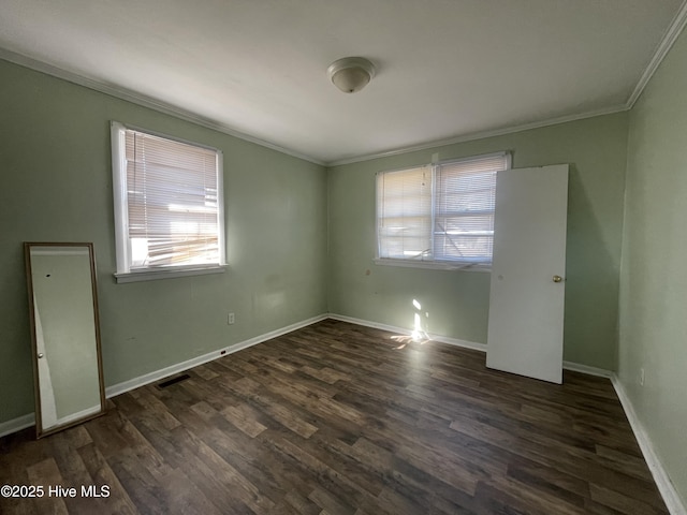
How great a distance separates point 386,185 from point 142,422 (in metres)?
3.59

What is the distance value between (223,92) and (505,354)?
3569 mm

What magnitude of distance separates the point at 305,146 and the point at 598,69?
9.37 feet

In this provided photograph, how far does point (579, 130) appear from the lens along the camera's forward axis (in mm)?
2586

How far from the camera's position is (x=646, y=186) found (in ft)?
6.25

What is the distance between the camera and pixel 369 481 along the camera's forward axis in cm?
146

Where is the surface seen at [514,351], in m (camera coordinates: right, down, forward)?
(1.71, 0.94, 2.66)

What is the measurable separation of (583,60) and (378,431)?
9.43ft

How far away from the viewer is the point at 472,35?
1566 mm

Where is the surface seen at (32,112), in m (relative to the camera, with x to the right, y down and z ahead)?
(-2.15, -1.01, 1.84)

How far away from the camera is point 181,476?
149 centimetres

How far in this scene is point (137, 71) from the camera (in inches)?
76.3

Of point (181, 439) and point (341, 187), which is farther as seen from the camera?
point (341, 187)

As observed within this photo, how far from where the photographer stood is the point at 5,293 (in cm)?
179

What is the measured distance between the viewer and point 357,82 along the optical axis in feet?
6.22

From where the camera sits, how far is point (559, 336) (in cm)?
247

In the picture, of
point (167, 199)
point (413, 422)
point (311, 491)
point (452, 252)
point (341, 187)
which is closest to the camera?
point (311, 491)

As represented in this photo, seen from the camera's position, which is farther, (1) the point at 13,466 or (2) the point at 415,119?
(2) the point at 415,119

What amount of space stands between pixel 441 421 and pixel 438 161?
2.82 metres

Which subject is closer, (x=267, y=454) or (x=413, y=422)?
(x=267, y=454)

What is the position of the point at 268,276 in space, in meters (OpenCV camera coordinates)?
(-0.99, 0.25, 3.54)

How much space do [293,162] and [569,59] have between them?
118 inches

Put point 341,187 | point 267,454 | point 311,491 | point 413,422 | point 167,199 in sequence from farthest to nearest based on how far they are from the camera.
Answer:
point 341,187 → point 167,199 → point 413,422 → point 267,454 → point 311,491
